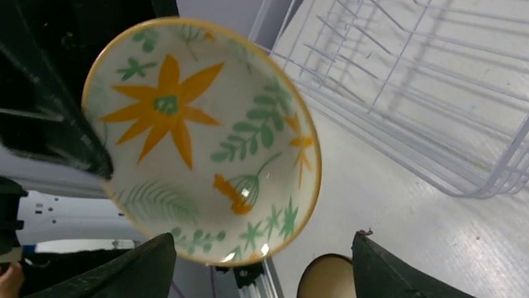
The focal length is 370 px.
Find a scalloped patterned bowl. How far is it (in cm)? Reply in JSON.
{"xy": [206, 130], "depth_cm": 19.8}
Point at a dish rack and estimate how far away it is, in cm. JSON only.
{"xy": [441, 67], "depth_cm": 40.3}
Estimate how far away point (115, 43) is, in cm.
14.8
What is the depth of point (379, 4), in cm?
49.2
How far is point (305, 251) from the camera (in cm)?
53.2
